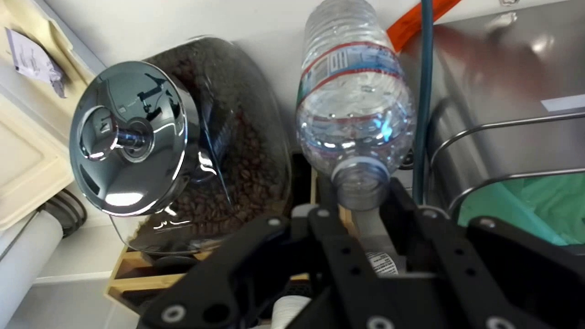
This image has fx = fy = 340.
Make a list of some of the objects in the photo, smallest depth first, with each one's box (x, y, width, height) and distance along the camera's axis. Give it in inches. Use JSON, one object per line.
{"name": "metal trash can", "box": [401, 1, 184, 217], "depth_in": 9.5}
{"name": "glass coffee bean jar", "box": [69, 37, 222, 218], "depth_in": 10.0}
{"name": "green plastic bag", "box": [458, 174, 127, 71], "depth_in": 11.2}
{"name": "orange strip", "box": [387, 0, 74, 52], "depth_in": 13.5}
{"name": "wooden organizer", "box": [105, 170, 254, 144], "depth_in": 16.3}
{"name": "white paper roll", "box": [0, 211, 63, 117], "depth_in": 19.9}

